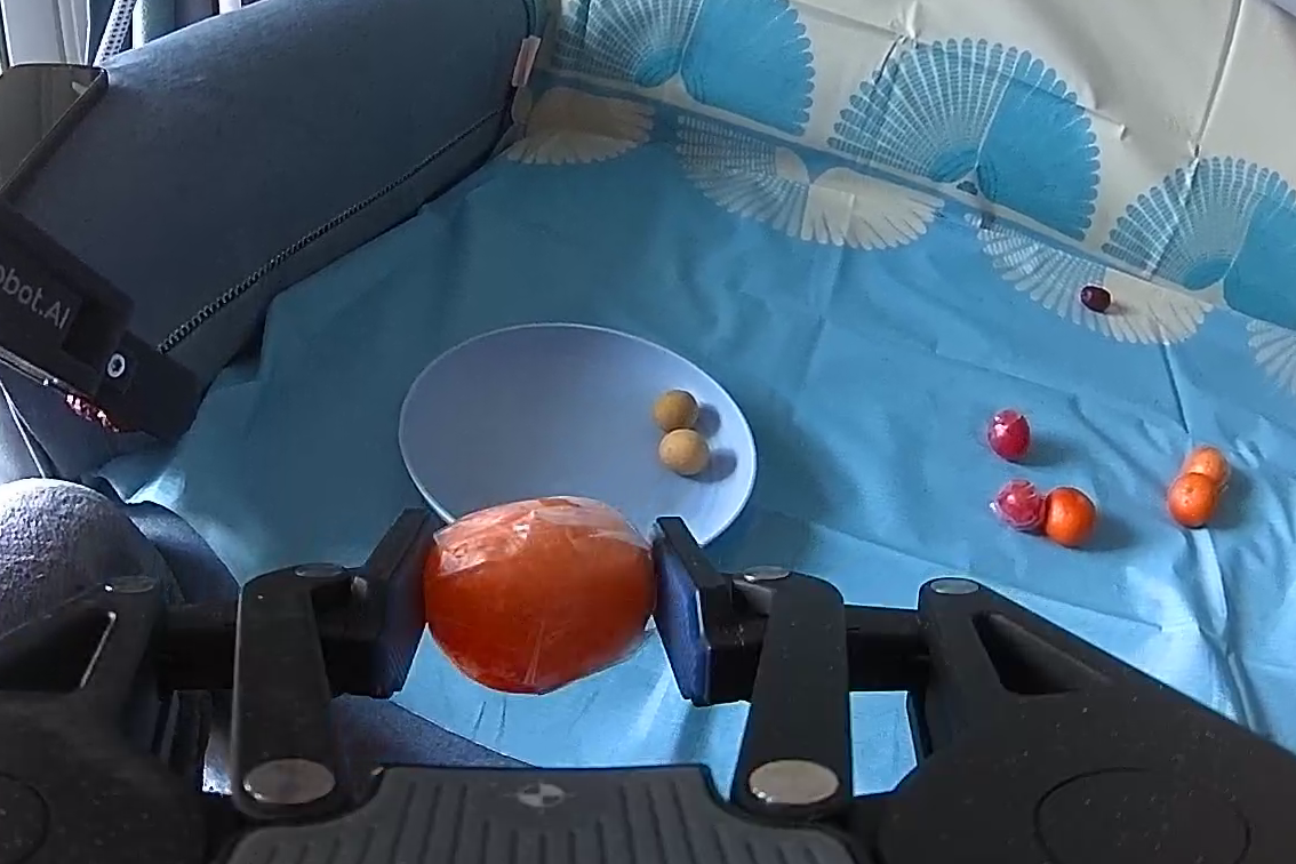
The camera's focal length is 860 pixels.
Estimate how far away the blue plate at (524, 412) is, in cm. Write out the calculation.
Actual size ≈ 19.8 cm
Edges: (401, 412), (753, 443)
Size in pixels = √((753 − 401)² + (443 − 412)²) = 353 px
Distance = focal length × actual size ÷ size in pixels = 860 × 19.8 ÷ 353 = 48.2 cm
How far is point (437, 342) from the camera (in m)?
0.554
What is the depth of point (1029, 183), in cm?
71.0
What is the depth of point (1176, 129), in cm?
63.1
